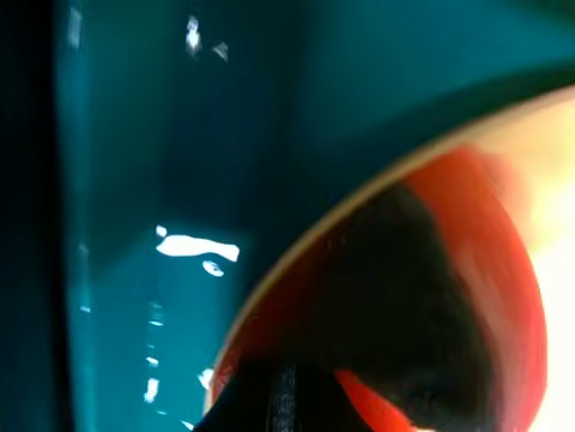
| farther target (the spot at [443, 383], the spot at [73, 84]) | The spot at [443, 383]. |
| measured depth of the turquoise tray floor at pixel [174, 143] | 8.4 cm. |
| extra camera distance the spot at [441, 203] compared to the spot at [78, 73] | 2.1 cm. |
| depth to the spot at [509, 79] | 8.7 cm. |
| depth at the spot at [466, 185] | 10.1 cm. |
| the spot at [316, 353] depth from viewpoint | 9.4 cm. |
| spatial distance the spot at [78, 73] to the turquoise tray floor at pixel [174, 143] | 2.3 cm. |
